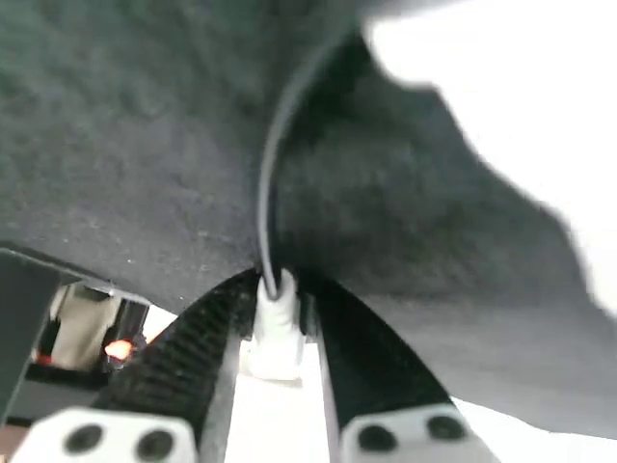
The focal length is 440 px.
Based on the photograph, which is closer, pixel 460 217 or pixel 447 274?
pixel 460 217

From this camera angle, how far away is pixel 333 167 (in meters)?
0.068

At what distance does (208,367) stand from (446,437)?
48 millimetres

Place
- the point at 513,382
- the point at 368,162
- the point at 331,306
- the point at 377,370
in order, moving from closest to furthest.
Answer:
1. the point at 368,162
2. the point at 377,370
3. the point at 331,306
4. the point at 513,382

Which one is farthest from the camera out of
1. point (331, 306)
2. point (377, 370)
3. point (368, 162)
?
point (331, 306)

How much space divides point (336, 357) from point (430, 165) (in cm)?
5.3

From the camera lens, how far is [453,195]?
2.64 inches

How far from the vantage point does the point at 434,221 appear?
0.249ft

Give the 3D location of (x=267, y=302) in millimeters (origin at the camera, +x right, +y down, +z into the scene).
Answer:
(-10, 21, 119)

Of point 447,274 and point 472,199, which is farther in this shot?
point 447,274

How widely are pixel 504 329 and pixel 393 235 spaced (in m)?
0.062

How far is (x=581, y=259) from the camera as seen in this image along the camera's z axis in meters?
0.076

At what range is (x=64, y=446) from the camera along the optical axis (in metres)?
0.072

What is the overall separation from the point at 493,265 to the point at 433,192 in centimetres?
2.9

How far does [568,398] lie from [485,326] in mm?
109

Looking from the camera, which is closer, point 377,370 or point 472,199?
point 472,199

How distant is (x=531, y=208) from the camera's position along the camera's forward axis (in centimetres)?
6.5

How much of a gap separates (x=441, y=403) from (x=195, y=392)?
0.156 feet

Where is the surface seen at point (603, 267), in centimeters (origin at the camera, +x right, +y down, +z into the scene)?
(5.2, 0.7, 7.7)

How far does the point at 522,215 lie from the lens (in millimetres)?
68

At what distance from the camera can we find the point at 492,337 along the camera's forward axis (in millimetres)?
134

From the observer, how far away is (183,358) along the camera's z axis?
0.095 meters

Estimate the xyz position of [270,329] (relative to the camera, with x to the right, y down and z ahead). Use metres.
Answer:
(-0.009, 0.028, 0.120)
